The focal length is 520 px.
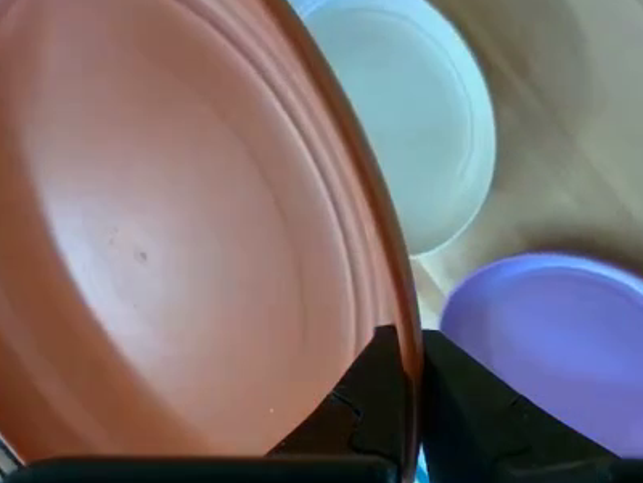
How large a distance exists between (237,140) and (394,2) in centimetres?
22.4

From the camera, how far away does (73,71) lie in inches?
6.03

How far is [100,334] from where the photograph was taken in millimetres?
192

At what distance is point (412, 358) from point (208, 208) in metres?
0.081

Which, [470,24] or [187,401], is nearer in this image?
[187,401]

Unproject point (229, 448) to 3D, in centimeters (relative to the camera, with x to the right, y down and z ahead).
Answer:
(-2.9, 6.6, 16.7)

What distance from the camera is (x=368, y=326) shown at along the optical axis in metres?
0.117

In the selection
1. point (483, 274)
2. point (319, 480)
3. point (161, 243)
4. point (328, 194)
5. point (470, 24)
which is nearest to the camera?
point (319, 480)

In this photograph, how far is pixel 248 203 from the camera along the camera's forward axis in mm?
137

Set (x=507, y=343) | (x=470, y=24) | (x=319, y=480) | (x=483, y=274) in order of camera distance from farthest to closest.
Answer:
1. (x=507, y=343)
2. (x=483, y=274)
3. (x=470, y=24)
4. (x=319, y=480)

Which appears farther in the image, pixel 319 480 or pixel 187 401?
pixel 187 401

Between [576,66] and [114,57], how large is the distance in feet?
0.813

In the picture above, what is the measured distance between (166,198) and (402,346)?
94 millimetres

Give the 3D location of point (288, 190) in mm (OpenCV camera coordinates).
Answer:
(-7, -12, 125)

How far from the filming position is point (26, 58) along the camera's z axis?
0.158m

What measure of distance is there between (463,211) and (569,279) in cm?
8.6

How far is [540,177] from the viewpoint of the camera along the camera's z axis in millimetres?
326

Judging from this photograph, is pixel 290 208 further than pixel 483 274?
No

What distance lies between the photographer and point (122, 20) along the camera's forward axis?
0.135m

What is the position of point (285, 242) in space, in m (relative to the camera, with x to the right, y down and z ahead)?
(-0.009, 0.000, 0.133)

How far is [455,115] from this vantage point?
13.31 inches

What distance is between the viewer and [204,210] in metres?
0.149

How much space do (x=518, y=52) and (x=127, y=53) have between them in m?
0.238
